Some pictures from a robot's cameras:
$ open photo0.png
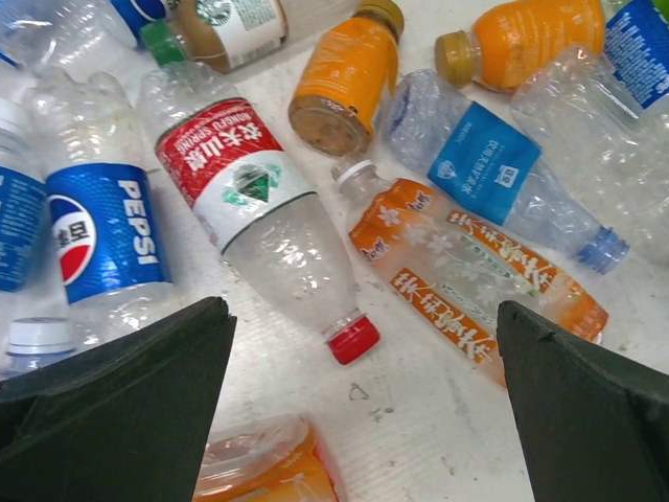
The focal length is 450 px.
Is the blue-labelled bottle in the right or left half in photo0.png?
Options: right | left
left
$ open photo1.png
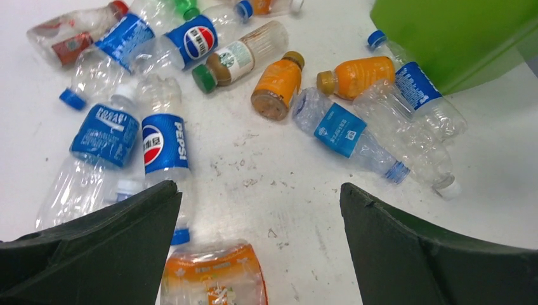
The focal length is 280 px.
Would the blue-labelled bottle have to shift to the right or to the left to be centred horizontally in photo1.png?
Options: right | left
right
